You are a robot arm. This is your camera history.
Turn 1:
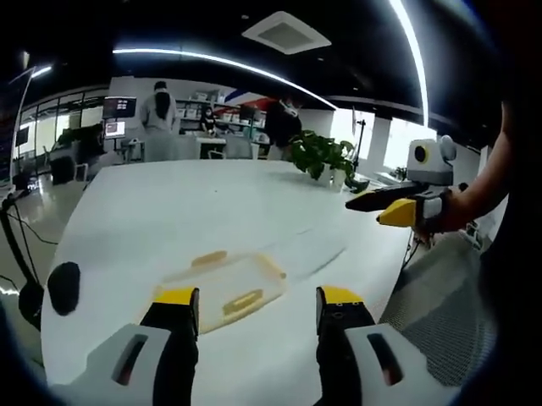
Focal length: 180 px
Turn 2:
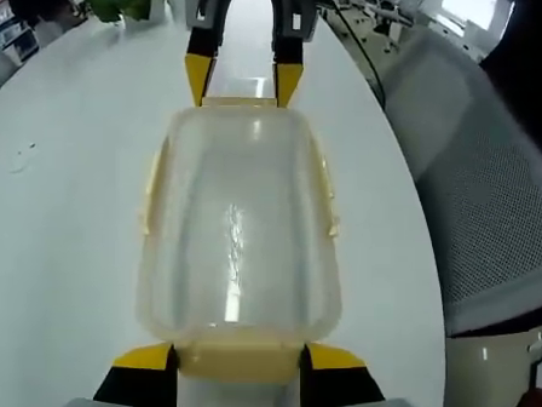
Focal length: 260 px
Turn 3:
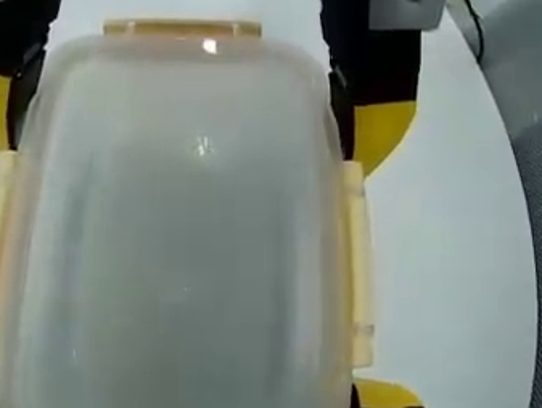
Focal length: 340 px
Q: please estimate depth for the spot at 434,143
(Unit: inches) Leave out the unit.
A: 8.7
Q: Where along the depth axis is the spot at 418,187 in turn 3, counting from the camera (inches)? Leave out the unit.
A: 8.0
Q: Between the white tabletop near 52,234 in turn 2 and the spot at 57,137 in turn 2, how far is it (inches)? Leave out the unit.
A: 7.8
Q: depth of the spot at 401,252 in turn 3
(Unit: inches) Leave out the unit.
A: 7.3
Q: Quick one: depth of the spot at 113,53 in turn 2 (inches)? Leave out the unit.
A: 18.9
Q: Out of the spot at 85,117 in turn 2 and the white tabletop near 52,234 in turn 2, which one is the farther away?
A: spot at 85,117 in turn 2
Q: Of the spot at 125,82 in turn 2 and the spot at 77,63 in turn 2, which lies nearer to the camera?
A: spot at 125,82 in turn 2
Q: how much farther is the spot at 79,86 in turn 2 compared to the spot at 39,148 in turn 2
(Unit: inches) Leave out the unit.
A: 4.0
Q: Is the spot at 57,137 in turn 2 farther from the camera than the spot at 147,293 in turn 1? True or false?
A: true
